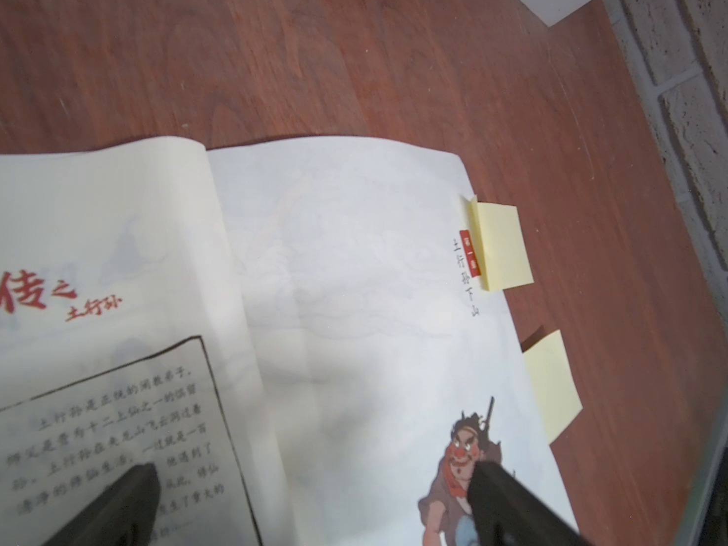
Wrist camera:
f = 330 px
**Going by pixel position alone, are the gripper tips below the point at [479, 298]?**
Yes.

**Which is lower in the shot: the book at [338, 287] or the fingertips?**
The fingertips.

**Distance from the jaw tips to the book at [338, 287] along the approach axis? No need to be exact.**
~6 cm.

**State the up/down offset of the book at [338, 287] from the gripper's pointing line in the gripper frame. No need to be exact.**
2 cm up.

